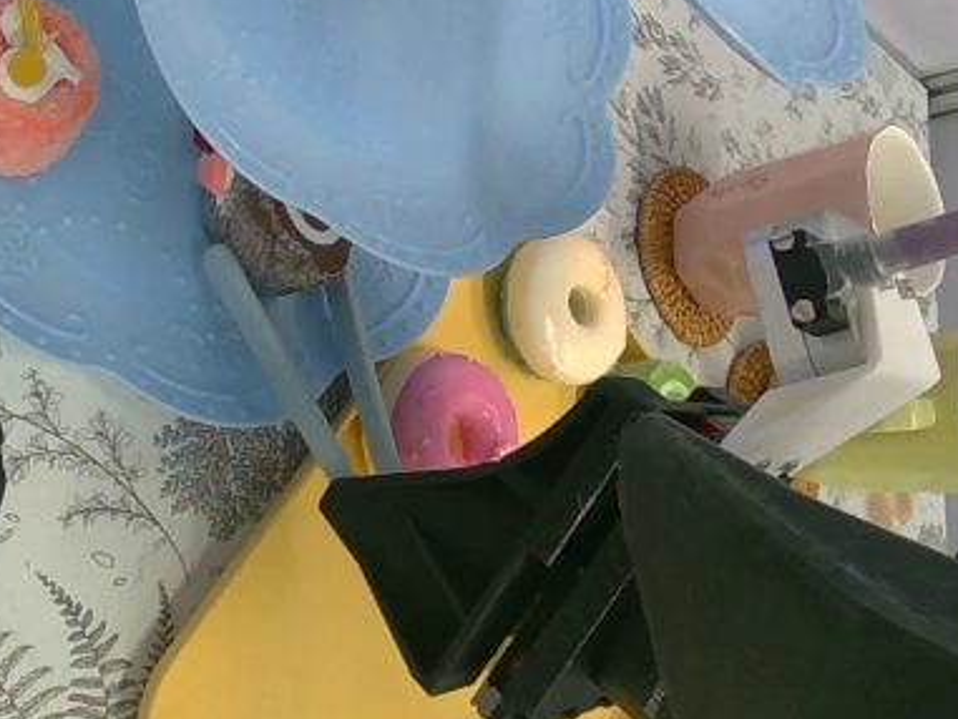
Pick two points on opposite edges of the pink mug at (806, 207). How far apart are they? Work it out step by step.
True span ≈ 12.5 cm
Opposite edges: (683, 275), (919, 147)
Span in the image = √((919 − 683)² + (275 − 147)²) = 268 px
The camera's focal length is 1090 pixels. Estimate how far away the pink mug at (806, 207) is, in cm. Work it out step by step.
Depth = focal length × true span ÷ span in the image = 1090 × 12.5 ÷ 268 = 50.8 cm
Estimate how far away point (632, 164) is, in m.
0.573
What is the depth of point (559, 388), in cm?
50.1
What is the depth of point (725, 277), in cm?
54.7
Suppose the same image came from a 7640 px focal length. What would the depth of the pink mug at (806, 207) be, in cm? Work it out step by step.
Depth = focal length × true span ÷ span in the image = 7640 × 12.5 ÷ 268 = 356.3 cm
